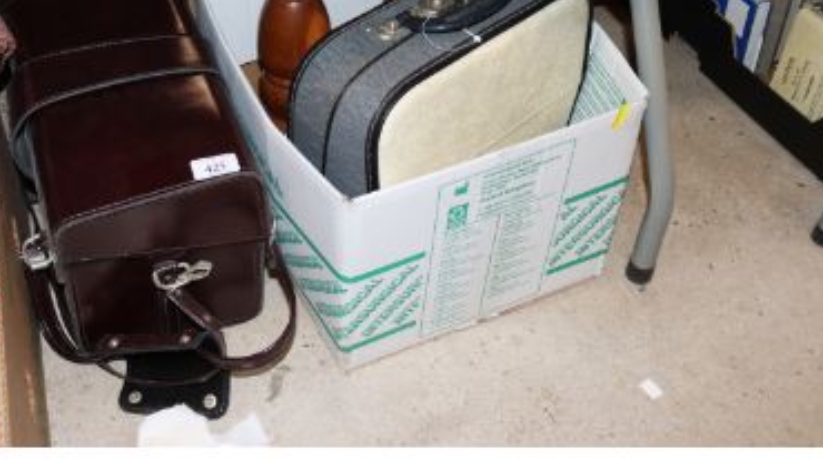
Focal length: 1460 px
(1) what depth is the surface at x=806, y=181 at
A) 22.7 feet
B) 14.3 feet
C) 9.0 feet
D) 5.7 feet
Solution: D
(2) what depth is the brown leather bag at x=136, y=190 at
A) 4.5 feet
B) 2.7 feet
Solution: A
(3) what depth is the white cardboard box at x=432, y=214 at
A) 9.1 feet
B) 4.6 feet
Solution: B
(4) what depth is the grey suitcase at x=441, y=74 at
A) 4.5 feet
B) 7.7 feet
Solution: A
